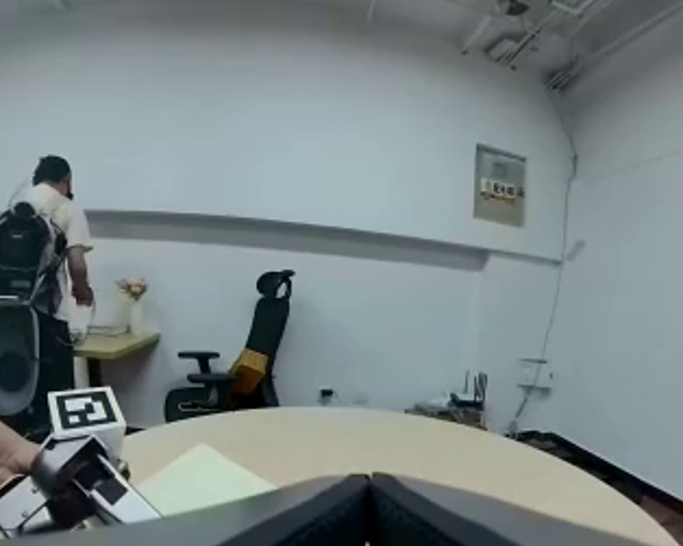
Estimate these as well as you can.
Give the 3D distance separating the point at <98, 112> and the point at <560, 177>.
I'd say 3.21 m.

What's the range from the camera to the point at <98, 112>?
The camera is 1.75 m from the point at <98, 112>.

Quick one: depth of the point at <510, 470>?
About 0.53 m from the camera.

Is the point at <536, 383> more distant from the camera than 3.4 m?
no

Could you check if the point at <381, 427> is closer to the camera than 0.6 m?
no

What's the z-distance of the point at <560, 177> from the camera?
The depth is 2.20 m.

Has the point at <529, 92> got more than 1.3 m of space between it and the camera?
yes

